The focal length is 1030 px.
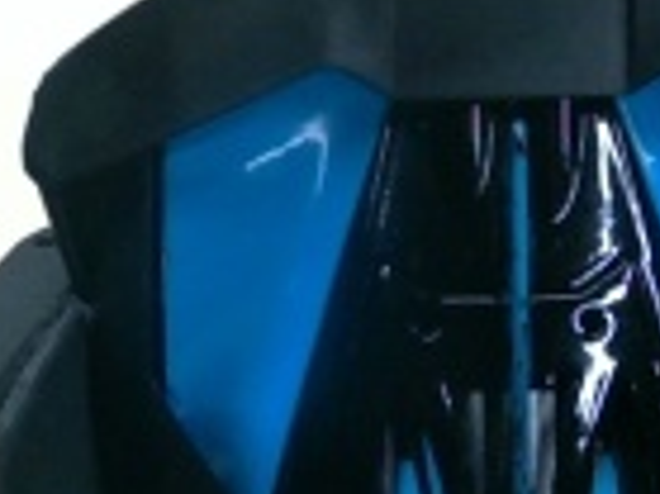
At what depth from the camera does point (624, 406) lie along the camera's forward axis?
7.1 cm

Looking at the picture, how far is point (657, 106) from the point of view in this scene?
0.070 m

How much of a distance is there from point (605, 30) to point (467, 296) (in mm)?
21

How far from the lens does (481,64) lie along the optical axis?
7.0 cm

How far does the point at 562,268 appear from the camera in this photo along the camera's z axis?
71 millimetres

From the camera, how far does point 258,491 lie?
7.6 centimetres

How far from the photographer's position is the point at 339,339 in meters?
0.074

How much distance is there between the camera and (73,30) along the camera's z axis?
37.4 centimetres

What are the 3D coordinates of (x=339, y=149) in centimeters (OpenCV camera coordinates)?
(0.1, -0.7, 7.4)

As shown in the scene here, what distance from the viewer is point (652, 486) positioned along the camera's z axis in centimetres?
7.2

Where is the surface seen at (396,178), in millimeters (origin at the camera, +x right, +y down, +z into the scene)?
(5, -5, 73)

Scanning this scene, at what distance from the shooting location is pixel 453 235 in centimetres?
7.2

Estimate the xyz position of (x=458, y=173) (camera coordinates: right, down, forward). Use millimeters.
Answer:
(9, -5, 72)

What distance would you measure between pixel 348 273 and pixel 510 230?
1.2cm
